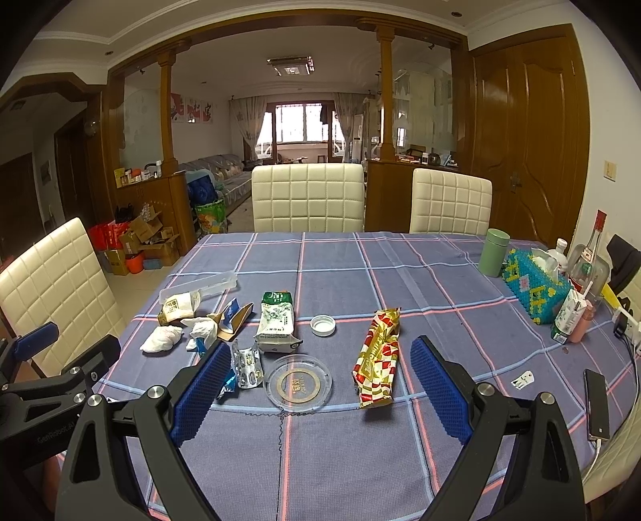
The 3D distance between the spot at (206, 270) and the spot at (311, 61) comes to 405 cm.
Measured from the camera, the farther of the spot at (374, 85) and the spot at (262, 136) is the spot at (262, 136).
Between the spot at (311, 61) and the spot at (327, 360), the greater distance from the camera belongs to the spot at (311, 61).
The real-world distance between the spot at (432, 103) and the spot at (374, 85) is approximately 274 cm.
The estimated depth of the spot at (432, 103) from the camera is 204 cm.
